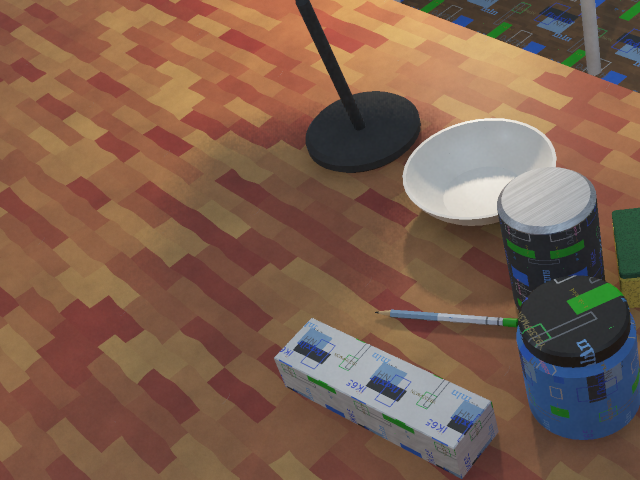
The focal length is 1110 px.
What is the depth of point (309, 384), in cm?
87.2
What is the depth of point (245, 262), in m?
1.031
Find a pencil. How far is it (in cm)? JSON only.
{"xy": [451, 318], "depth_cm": 91.1}
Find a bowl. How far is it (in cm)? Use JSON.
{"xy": [473, 168], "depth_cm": 104.2}
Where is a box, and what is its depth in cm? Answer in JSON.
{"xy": [389, 396], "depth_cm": 82.6}
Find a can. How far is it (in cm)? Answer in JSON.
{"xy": [549, 228], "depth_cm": 81.2}
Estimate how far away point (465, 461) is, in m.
0.799
